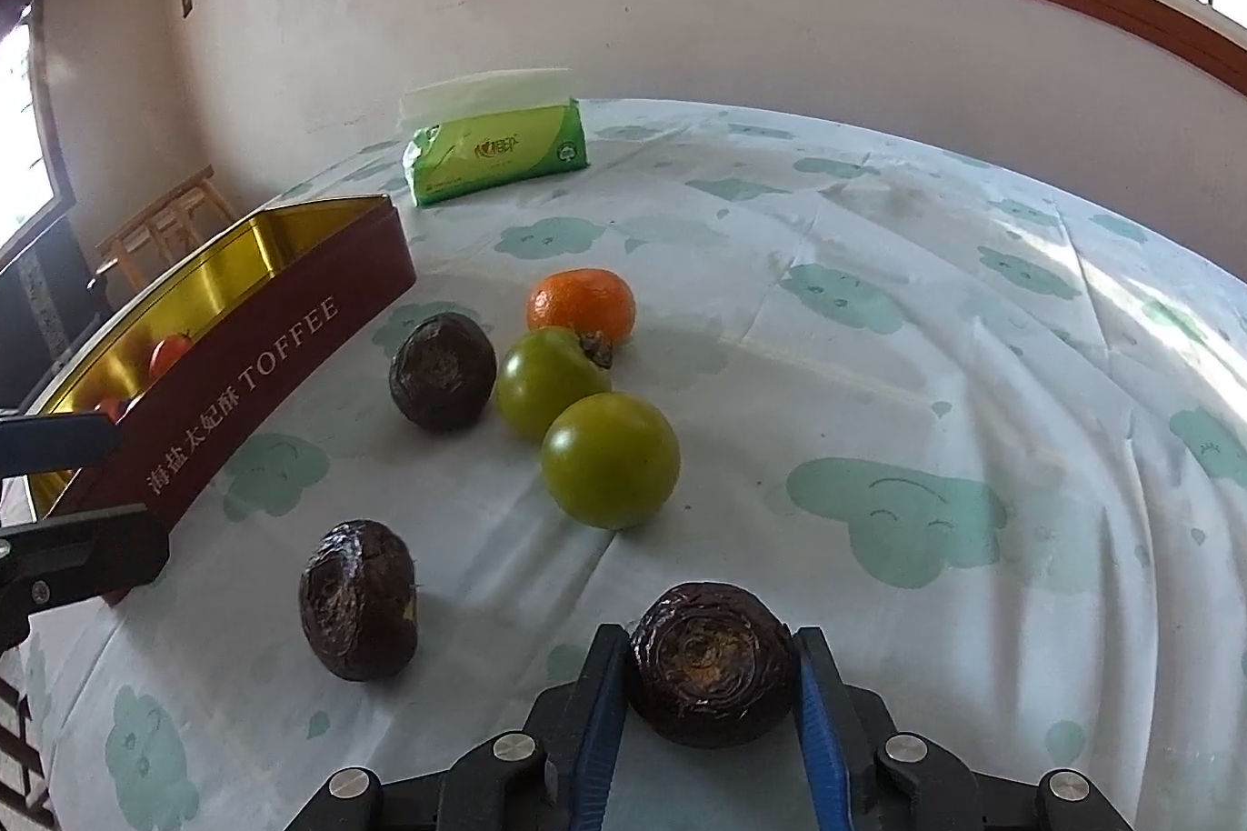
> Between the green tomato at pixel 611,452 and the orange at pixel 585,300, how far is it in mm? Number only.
76
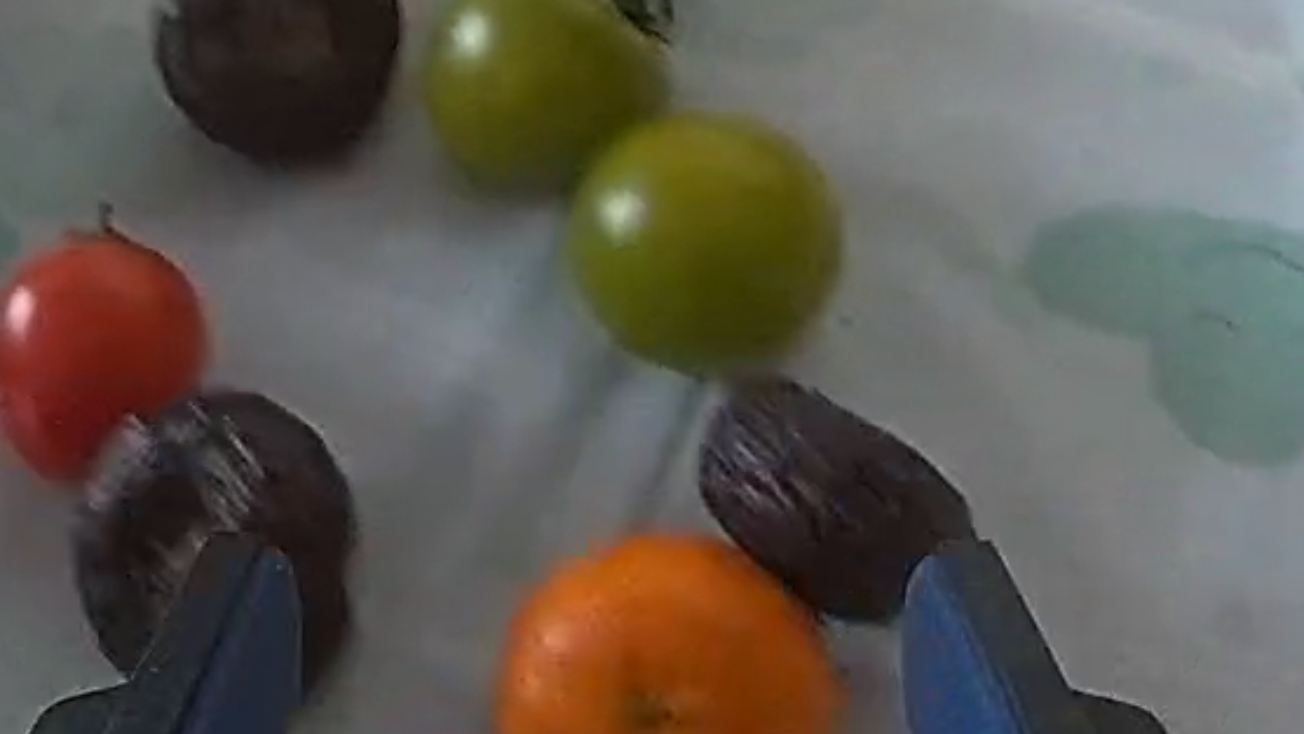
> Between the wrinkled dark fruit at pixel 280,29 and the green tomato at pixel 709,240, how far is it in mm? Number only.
80
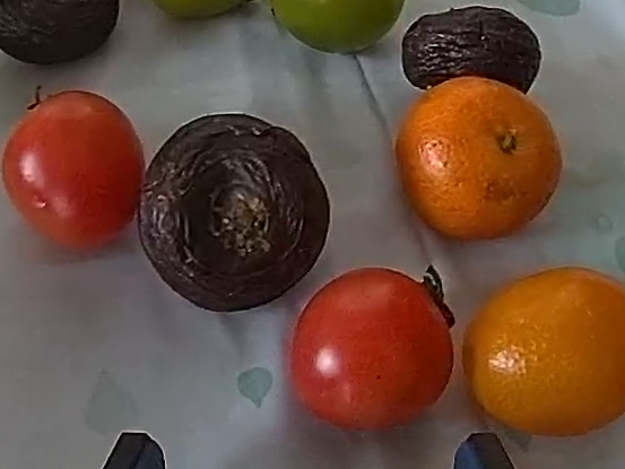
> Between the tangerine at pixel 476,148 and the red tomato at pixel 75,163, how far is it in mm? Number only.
84
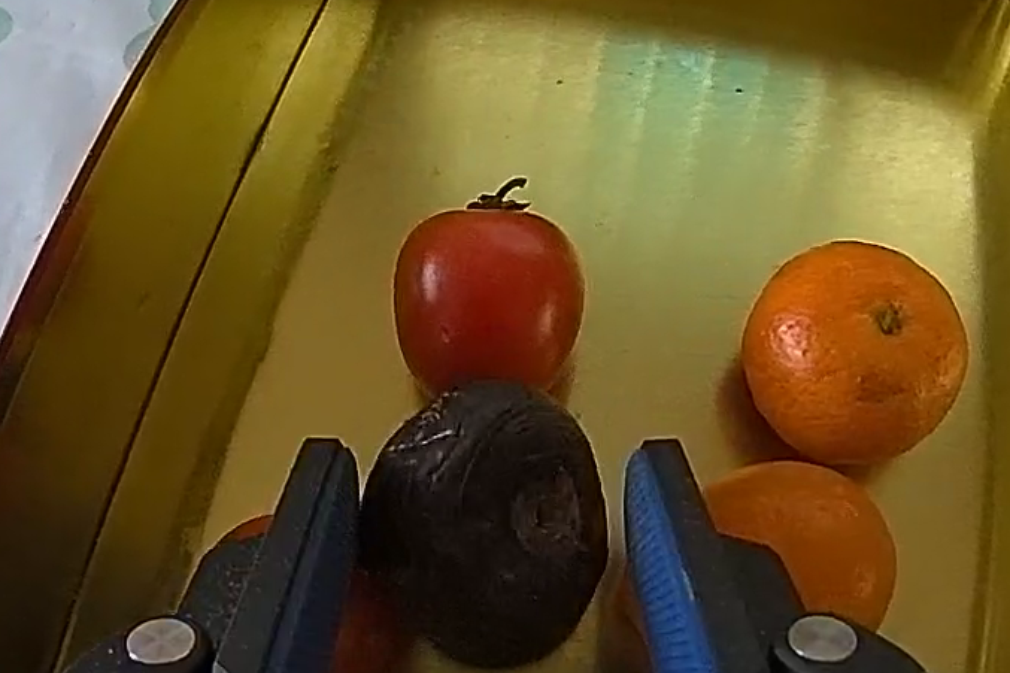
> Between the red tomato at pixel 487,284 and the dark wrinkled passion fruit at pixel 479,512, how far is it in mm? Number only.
40
